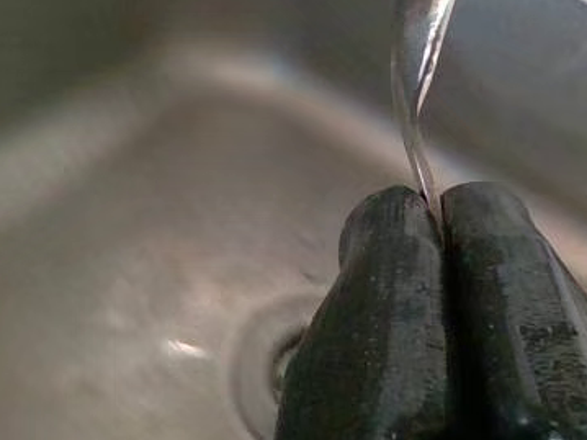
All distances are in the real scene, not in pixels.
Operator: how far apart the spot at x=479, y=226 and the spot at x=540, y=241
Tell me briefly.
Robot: I get 7 mm.
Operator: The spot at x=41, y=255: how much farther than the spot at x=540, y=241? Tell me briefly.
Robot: 246 mm, approximately.
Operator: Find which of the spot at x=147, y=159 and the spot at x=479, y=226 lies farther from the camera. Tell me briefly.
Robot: Looks like the spot at x=147, y=159.
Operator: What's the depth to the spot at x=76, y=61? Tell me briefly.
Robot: It's about 337 mm away.
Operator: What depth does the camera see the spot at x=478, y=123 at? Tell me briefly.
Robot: Maybe 354 mm.
